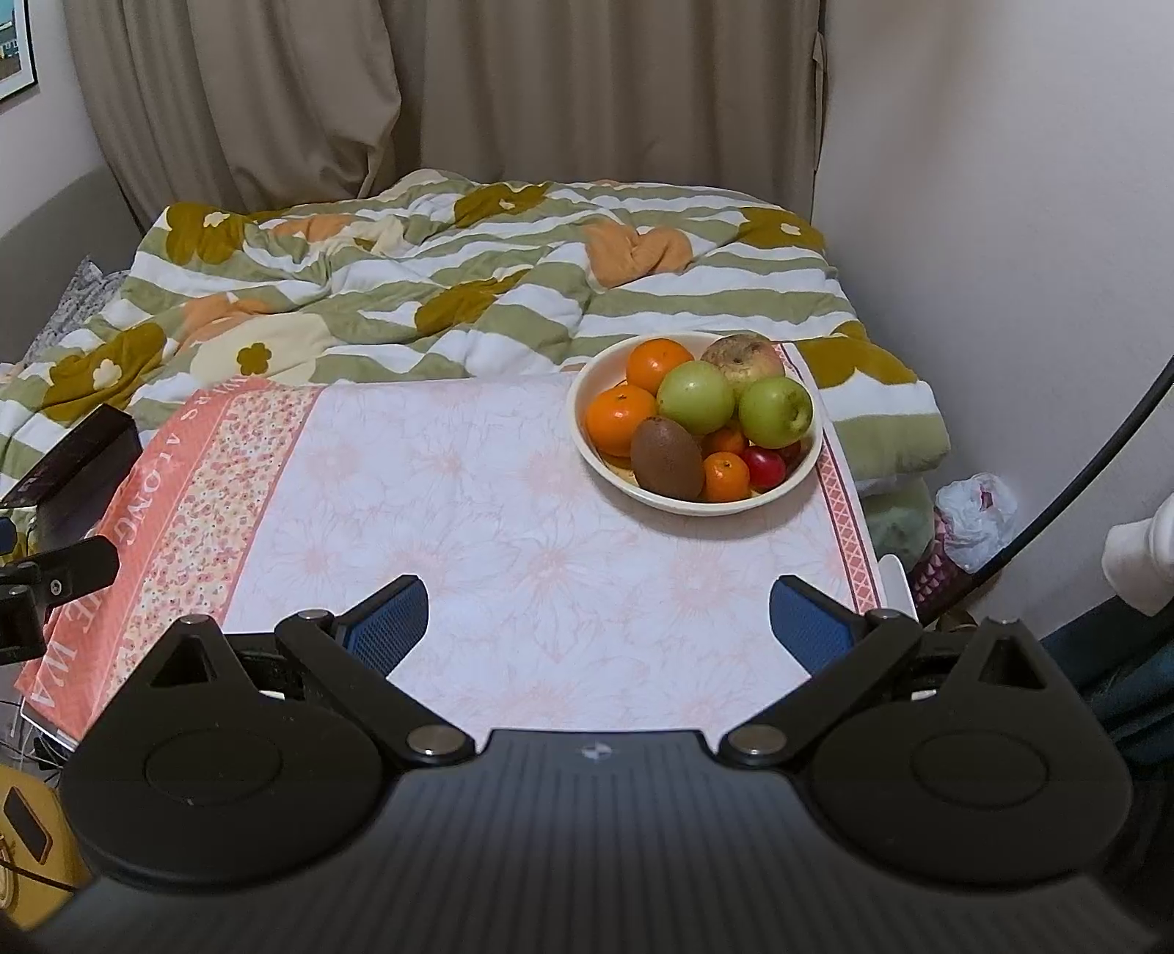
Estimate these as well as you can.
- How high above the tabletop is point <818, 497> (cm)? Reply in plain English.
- Point <818, 497> is 0 centimeters above the tabletop.
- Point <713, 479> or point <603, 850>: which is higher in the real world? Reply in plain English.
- The one that's higher is point <603, 850>.
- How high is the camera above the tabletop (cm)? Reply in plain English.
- The lens's height over the tabletop is 32 centimeters.
